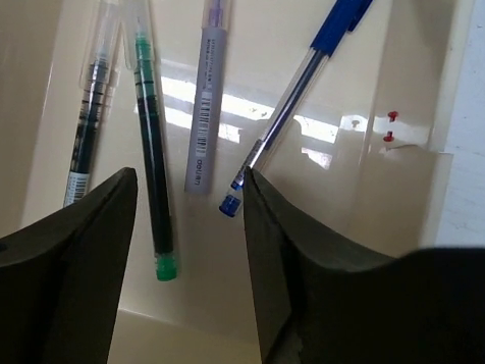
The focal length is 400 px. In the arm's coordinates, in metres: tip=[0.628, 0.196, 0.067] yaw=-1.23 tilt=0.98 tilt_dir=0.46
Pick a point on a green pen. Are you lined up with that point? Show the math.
Green pen: at (151, 169)
Where the gripper would land, going straight down: (205, 176)
Gap right in the picture ≈ -0.026 m
Gap up in the picture ≈ 0.003 m
Picture right, in the arm's axes = (cos(yaw), sin(yaw)) = (cos(-1.23), sin(-1.23)) = (0.334, -0.942)
Picture up, in the arm's axes = (-sin(yaw), cos(yaw)) = (0.942, 0.334)
Move = gap right × picture right + gap up × picture up = -0.026 × (0.334, -0.942) + 0.003 × (0.942, 0.334) = (-0.006, 0.025) m
Target = tip + move = (0.628, 0.196) + (-0.006, 0.025) = (0.622, 0.221) m
Length of the move = √((-0.006)² + 0.025²) = 0.026 m
Lined up (within 0.02 m)? 0.026 ≥ 0.02, so no
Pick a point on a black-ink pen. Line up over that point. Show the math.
Black-ink pen: at (88, 134)
Where the gripper would land, going straight down: (205, 176)
Gap right in the picture ≈ -0.057 m
Gap up in the picture ≈ 0.020 m
Picture right, in the arm's axes = (cos(yaw), sin(yaw)) = (cos(-1.23), sin(-1.23)) = (0.334, -0.942)
Picture up, in the arm's axes = (-sin(yaw), cos(yaw)) = (0.942, 0.334)
Move = gap right × picture right + gap up × picture up = -0.057 × (0.334, -0.942) + 0.020 × (0.942, 0.334) = (0.000, 0.060) m
Target = tip + move = (0.628, 0.196) + (0.000, 0.060) = (0.628, 0.256) m
Length of the move = √(0.000² + 0.060²) = 0.060 m
Lined up before moving (within 0.02 m)? 0.060 ≥ 0.02, so no
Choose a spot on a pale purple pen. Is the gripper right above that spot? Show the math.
Pale purple pen: at (208, 88)
Where the gripper would land, going straight down: (205, 176)
Gap right in the picture ≈ 0.002 m
Gap up in the picture ≈ 0.041 m
Picture right, in the arm's axes = (cos(yaw), sin(yaw)) = (cos(-1.23), sin(-1.23)) = (0.334, -0.942)
Picture up, in the arm's axes = (-sin(yaw), cos(yaw)) = (0.942, 0.334)
Move = gap right × picture right + gap up × picture up = 0.002 × (0.334, -0.942) + 0.041 × (0.942, 0.334) = (0.039, 0.012) m
Target = tip + move = (0.628, 0.196) + (0.039, 0.012) = (0.667, 0.208) m
Length of the move = √(0.039² + 0.012²) = 0.041 m
Lined up (within 0.02 m)? 0.041 ≥ 0.02, so no
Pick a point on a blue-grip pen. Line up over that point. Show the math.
Blue-grip pen: at (328, 46)
Where the gripper would land, going straight down: (205, 176)
Gap right in the picture ≈ 0.056 m
Gap up in the picture ≈ 0.058 m
Picture right, in the arm's axes = (cos(yaw), sin(yaw)) = (cos(-1.23), sin(-1.23)) = (0.334, -0.942)
Picture up, in the arm's axes = (-sin(yaw), cos(yaw)) = (0.942, 0.334)
Move = gap right × picture right + gap up × picture up = 0.056 × (0.334, -0.942) + 0.058 × (0.942, 0.334) = (0.073, -0.033) m
Target = tip + move = (0.628, 0.196) + (0.073, -0.033) = (0.701, 0.163) m
Length of the move = √(0.073² + (-0.033)²) = 0.080 m
Lined up before moving (within 0.02 m)? 0.080 ≥ 0.02, so no
